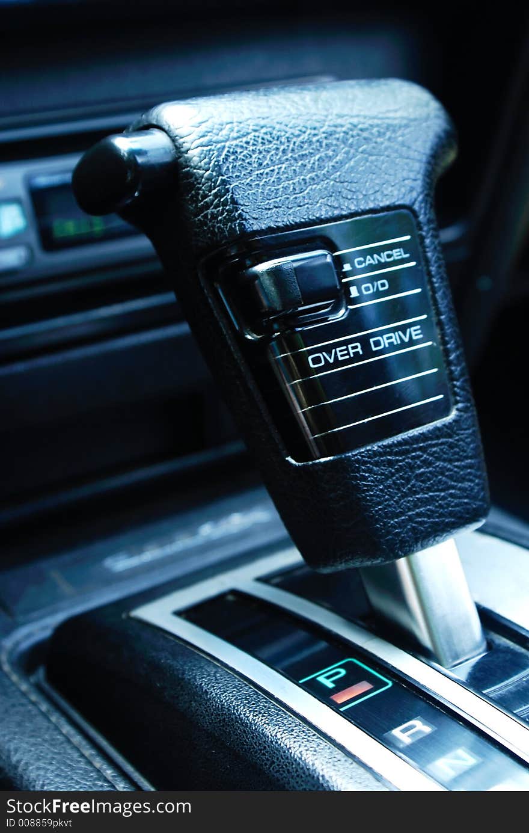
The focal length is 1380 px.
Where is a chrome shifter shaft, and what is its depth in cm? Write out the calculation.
Pixel: (429, 603)
Edges: (391, 563), (477, 655)
Span in the image = sqrt((477 - 391)^2 + (655 - 563)^2) = 126 px
Actual span: about 2.9 cm
Depth = focal length * actual span / span in the image = 1380 * 2.9 / 126 = 31.8 cm
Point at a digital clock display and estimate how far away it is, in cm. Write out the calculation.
Pixel: (69, 216)
Edges: (30, 192), (136, 233)
Span in the image = sqrt((136 - 30)^2 + (233 - 192)^2) = 114 px
Actual span: about 3.5 cm
Depth = focal length * actual span / span in the image = 1380 * 3.5 / 114 = 42.4 cm
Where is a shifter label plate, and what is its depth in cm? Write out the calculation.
Pixel: (367, 343)
Edges: (347, 450), (392, 212)
Span in the image = sqrt((392 - 347)^2 + (450 - 212)^2) = 242 px
Actual span: about 5.4 cm
Depth = focal length * actual span / span in the image = 1380 * 5.4 / 242 = 30.8 cm
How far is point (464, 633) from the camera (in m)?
0.326
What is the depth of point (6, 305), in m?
0.416
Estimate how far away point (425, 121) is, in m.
0.334
